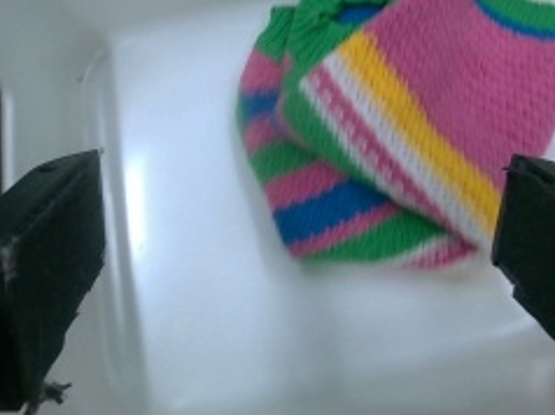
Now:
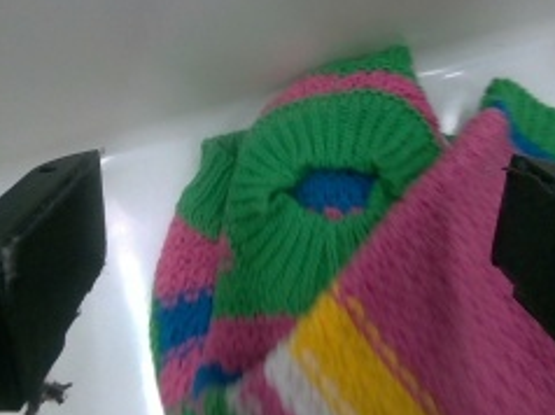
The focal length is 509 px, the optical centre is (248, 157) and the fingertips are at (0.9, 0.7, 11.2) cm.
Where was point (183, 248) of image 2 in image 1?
[259, 66]
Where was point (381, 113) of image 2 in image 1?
out of view
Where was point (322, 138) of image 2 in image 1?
out of view
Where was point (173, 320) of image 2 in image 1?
[253, 102]
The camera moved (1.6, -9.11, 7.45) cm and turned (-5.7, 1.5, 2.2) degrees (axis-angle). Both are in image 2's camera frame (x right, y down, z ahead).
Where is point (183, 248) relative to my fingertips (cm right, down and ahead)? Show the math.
Same point in image 1: (259, 66)
Lens distortion: small
With the camera's turn undone = (259, 66) rotated by (5.7, -1.5, -2.2) degrees = (241, 13)
Parallax in y = 13 - 248 = -235 px
Pixels from centre = 13 - 157 = -144 px
Depth = (focal length * move down - pixels from centre * move ahead) / parallax = (509 * (-9.11) - (-144) * 7.45) / (-235) = (-4636.99 - (-1072.8)) / (-235) = -3564.19 / (-235) = 15.2 cm
Right of the camera = (x - centre x) * depth / focal length = (183 - 248) * 15.2 / 509 = -1.9 cm
Down from the camera = (y - centre y) * depth / focal length = (248 - 157) * 15.2 / 509 = 2.7 cm
Offset = (right, down, depth) - fingertips = (-1.9, 2.7, 15.2) - (0.9, 0.7, 11.2) = (-2.8, 2.0, 4.0) cm
Between the fingers? no
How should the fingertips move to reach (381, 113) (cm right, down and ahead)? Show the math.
Same point in image 1: out of view, so can't triangulate
Depth ~ 13.3 cm
Right of the camera = (x - centre x) * depth / focal length = (381 - 248) * 13.3 / 509 = 3.5 cm
Down from the camera = (y - centre y) * depth / focal length = (113 - 157) * 13.3 / 509 = -1.1 cm
Offset = (right, down, depth) - fingertips = (3.5, -1.1, 13.3) - (0.9, 0.7, 11.2) = (2.6, -1.8, 2.1) cm
Between the fingers? no
